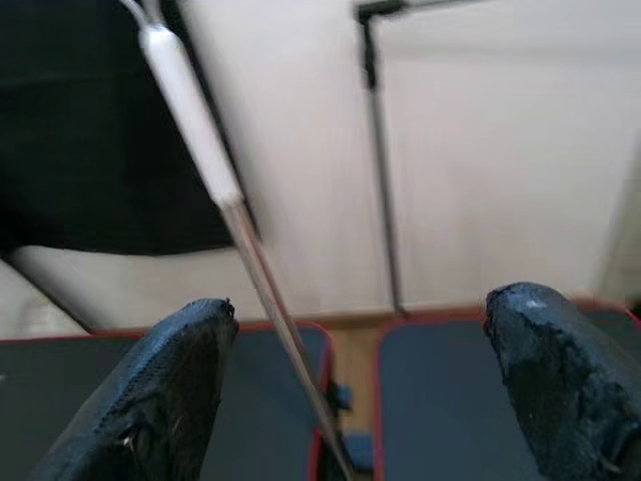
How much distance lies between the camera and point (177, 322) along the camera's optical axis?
0.088 meters

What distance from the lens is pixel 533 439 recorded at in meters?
0.082

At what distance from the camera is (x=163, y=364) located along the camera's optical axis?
0.072 metres

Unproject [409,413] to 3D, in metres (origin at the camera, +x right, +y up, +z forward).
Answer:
(0.091, -0.181, 0.416)

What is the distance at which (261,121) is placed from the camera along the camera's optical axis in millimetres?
780

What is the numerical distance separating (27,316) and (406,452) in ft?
3.345

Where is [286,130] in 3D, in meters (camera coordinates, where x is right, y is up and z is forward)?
(-0.064, 0.204, 0.797)

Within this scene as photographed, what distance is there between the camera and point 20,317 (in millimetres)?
1004

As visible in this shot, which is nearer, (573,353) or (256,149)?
(573,353)

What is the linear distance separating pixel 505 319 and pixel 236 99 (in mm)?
741

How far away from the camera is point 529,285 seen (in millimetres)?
90

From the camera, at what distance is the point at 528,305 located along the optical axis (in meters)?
0.081

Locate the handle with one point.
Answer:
[250,251]

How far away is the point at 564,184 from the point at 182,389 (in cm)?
92.8

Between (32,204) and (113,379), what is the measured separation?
3.285 feet

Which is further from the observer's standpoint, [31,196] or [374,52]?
[31,196]

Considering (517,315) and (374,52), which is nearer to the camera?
(517,315)

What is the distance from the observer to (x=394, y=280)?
76.1 centimetres
